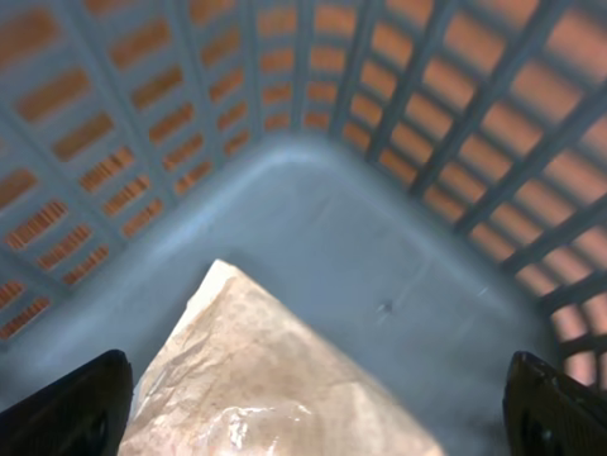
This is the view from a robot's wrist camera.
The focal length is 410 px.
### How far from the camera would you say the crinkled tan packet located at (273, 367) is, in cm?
21.7 centimeters from the camera.

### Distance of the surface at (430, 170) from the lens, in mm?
It's 229 millimeters away.

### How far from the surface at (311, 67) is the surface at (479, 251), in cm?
Roughly 14.5 centimeters in a straight line.

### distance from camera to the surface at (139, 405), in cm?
The surface at (139, 405) sits about 20.3 centimeters away.

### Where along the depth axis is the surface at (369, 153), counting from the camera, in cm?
I'd estimate 25.2 centimeters.

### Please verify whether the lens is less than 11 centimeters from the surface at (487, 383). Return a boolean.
false

